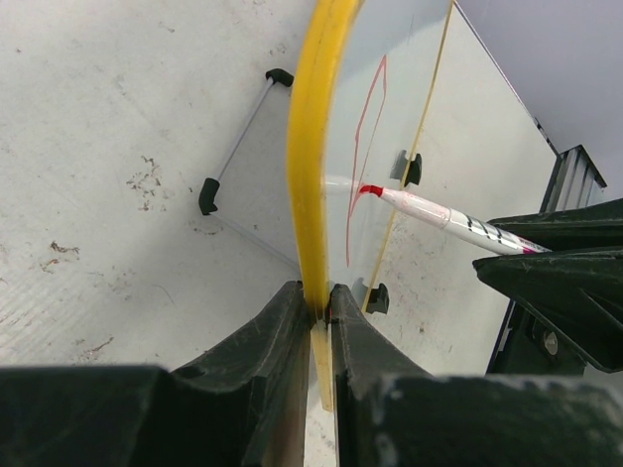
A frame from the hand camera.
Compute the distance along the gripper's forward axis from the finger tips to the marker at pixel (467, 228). about 3 centimetres
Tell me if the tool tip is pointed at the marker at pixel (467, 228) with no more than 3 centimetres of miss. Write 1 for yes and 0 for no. 0
